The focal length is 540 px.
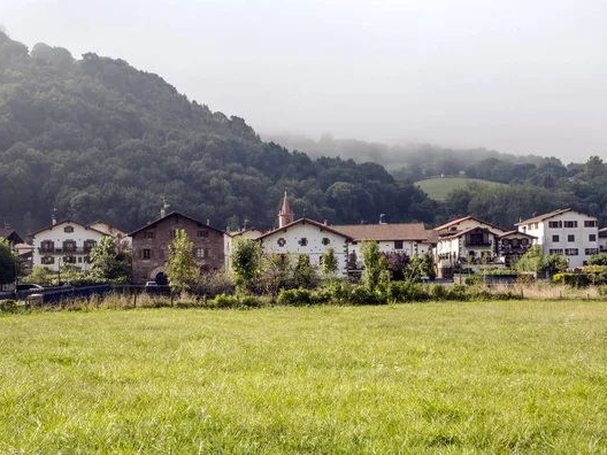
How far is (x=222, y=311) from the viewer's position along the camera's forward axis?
25.6 meters

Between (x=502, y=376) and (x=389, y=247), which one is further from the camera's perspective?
(x=389, y=247)

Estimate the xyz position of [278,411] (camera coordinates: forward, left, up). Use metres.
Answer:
(6.81, 0.32, -2.35)

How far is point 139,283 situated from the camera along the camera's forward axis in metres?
53.8

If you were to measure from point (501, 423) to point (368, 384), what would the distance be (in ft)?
7.89

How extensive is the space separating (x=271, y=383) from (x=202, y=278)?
28169 millimetres

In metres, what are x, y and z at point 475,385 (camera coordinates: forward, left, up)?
(8.67, -2.76, -2.54)

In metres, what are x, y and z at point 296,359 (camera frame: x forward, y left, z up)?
(10.94, 0.15, -2.69)

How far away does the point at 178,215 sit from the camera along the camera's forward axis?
180 feet

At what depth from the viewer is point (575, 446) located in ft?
19.4

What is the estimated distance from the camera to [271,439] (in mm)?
5892

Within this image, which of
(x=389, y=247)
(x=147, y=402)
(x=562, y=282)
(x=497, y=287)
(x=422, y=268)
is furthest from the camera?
(x=389, y=247)

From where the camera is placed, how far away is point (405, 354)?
11.7 metres

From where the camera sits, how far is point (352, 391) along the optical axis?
8004 millimetres

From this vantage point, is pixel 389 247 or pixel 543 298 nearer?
pixel 543 298

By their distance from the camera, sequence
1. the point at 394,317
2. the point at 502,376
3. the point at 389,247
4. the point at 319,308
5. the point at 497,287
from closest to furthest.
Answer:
1. the point at 502,376
2. the point at 394,317
3. the point at 319,308
4. the point at 497,287
5. the point at 389,247

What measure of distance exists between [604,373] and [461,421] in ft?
14.5

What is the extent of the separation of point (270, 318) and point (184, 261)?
18033 mm

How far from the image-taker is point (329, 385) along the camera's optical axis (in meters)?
8.43

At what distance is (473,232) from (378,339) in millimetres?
66093

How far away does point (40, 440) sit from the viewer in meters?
5.49

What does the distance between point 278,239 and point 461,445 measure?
2073 inches

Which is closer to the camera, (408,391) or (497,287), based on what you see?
(408,391)
